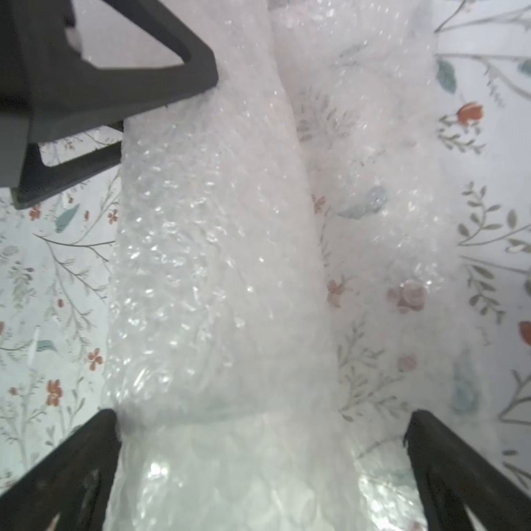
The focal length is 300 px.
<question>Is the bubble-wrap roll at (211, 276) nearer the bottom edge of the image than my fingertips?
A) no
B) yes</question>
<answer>A</answer>
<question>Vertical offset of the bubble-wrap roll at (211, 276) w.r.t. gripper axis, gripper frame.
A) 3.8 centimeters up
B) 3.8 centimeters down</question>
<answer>A</answer>
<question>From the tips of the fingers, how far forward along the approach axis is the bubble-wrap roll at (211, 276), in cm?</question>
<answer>2.6 centimeters</answer>
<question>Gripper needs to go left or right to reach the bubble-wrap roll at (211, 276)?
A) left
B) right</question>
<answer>A</answer>
